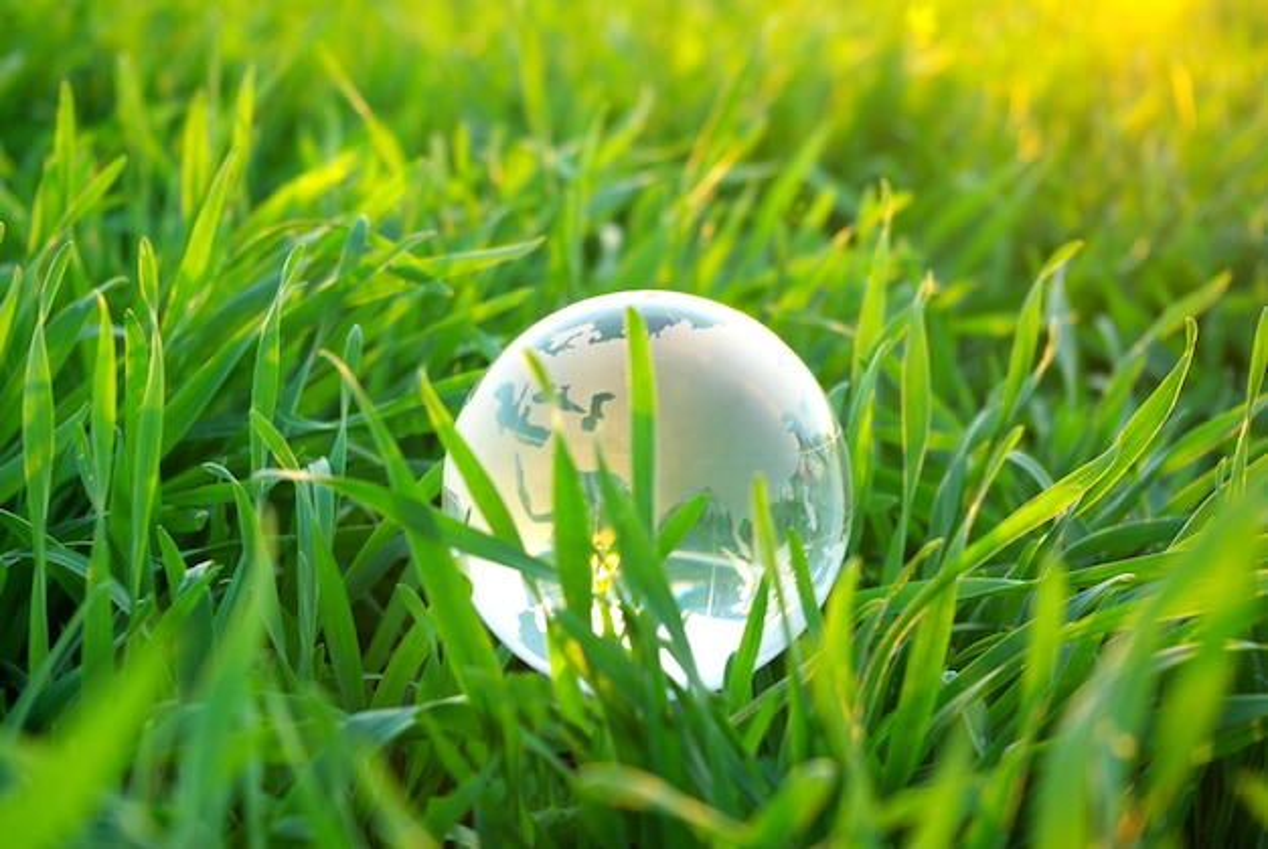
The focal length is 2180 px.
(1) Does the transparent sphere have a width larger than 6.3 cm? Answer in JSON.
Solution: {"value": true}
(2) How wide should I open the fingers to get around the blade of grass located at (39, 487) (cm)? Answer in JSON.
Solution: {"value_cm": 0.5}
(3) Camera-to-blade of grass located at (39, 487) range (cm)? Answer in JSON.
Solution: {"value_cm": 44.4}
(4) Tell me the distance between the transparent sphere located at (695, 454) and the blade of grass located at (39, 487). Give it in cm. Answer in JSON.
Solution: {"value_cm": 13.5}
